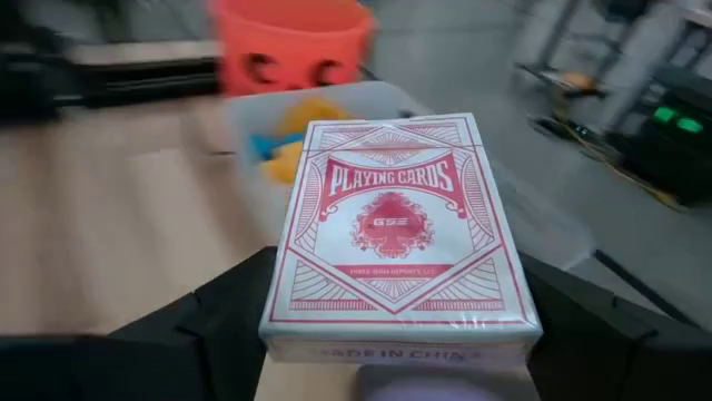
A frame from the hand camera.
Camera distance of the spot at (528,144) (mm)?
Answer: That's 2308 mm.
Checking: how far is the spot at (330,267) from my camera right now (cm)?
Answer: Roughly 9.3 cm.
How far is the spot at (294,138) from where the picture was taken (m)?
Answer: Somewhere near 0.354 m.
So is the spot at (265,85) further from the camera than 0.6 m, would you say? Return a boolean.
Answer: False
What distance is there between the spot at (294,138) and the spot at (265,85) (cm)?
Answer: Close to 7.2 cm.
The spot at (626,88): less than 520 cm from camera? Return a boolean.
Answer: True
